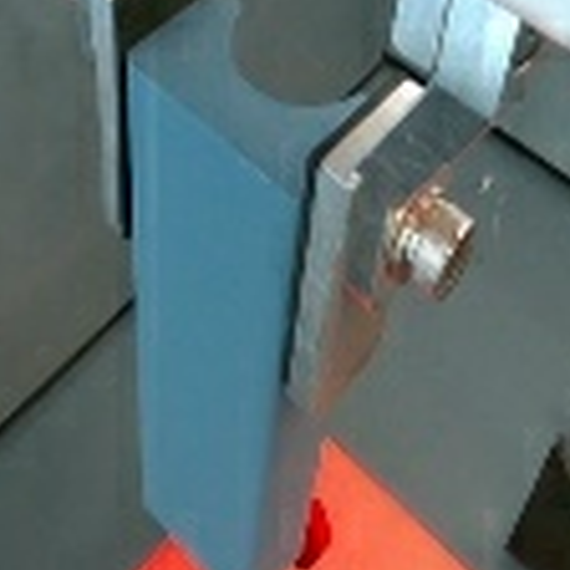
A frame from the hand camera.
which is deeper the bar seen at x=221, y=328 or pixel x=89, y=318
pixel x=89, y=318
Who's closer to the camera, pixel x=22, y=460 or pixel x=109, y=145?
pixel x=109, y=145
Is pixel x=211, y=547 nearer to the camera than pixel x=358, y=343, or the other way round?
pixel x=358, y=343
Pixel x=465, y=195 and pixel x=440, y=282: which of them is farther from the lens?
pixel x=465, y=195
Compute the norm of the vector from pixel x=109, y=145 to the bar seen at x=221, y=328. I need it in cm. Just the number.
3.2
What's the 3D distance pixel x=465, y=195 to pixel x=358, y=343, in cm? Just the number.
47.2
